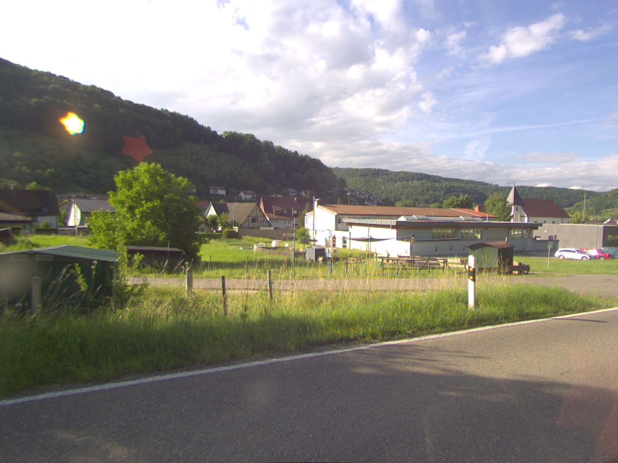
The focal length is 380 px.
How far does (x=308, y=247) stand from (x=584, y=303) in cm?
3284

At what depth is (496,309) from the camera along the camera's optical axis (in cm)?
702

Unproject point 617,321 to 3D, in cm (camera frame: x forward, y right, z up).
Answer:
(675, 549, -153)

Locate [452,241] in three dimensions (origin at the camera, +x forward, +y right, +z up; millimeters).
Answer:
(57212, 21605, -1487)

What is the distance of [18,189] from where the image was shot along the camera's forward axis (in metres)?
75.7

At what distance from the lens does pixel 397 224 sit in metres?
54.5

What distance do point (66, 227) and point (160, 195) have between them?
47.2 m

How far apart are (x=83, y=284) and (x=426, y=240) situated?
51.9 metres

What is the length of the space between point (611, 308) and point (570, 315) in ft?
5.20

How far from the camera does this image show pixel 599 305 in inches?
327

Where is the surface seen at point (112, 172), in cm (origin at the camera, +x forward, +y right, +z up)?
(3278, -1688, 486)

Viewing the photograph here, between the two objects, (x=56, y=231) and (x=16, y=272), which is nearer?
(x=16, y=272)

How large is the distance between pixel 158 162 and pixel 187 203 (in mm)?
4854

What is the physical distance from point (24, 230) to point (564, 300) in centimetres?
7025

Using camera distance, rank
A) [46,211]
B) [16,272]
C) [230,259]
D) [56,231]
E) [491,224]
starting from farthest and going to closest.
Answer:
1. [46,211]
2. [56,231]
3. [491,224]
4. [230,259]
5. [16,272]

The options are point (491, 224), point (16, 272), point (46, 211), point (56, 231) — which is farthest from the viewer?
point (46, 211)

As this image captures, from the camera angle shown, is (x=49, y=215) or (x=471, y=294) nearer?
(x=471, y=294)

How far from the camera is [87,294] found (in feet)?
20.4

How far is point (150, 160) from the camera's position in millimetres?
33072

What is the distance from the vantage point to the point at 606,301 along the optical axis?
883 cm

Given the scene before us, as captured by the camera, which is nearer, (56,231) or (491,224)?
(491,224)

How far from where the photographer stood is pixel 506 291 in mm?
8157

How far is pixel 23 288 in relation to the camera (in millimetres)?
6357
